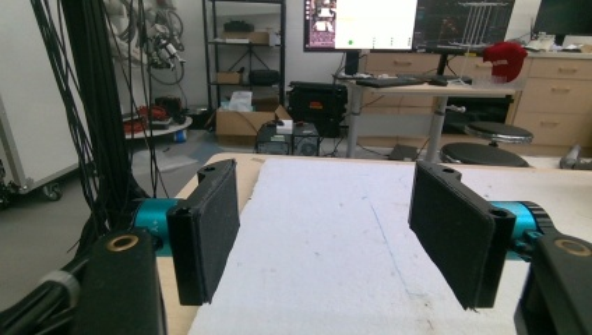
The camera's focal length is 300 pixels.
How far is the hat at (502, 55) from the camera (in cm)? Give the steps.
True size: about 18.7 cm
Edge pixels: (492, 46), (519, 72)
Size in pixels = sqrt((519 - 492)^2 + (72 - 46)^2) = 37 px
Distance from the camera = focal length * true size / size in pixels = 300 * 18.7 / 37 = 151.6 cm
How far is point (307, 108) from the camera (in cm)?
269.7
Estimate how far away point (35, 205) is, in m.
1.672
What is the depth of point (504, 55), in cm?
149.1
